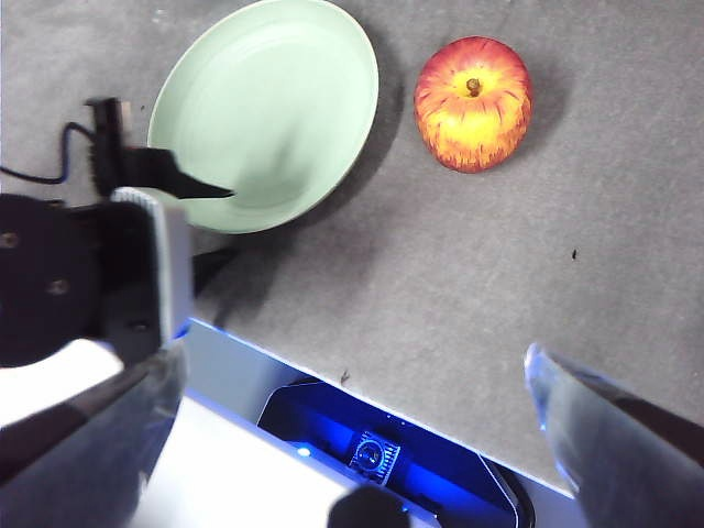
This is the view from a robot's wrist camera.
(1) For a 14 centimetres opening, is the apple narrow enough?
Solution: yes
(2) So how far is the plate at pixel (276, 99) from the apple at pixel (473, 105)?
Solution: 19.7 centimetres
